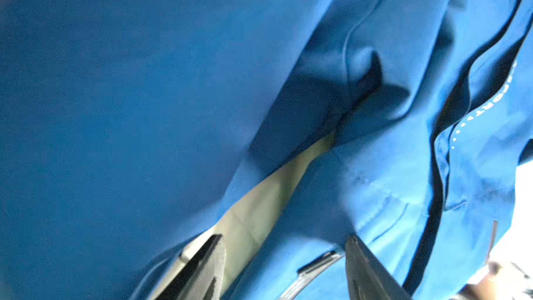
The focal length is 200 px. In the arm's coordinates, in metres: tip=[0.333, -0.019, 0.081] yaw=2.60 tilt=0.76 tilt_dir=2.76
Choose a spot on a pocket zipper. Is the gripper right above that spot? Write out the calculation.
Pocket zipper: at (307, 273)
Going straight down, the gripper lands at: (236, 201)
Gap right in the picture ≈ 0.013 m
Gap up in the picture ≈ -0.023 m
Picture right, in the arm's axes = (cos(yaw), sin(yaw)) = (cos(2.60), sin(2.60)) = (-0.857, 0.516)
Picture up, in the arm's axes = (-sin(yaw), cos(yaw)) = (-0.516, -0.857)
Move = gap right × picture right + gap up × picture up = 0.013 × (-0.857, 0.516) + (-0.023) × (-0.516, -0.857) = (0.001, 0.026) m
New position = tip + move = (0.333, -0.019) + (0.001, 0.026) = (0.334, 0.007) m
Distance to move = √(0.001² + 0.026²) = 0.026 m
Lined up (within 0.02 m)? 0.026 ≥ 0.02, so no
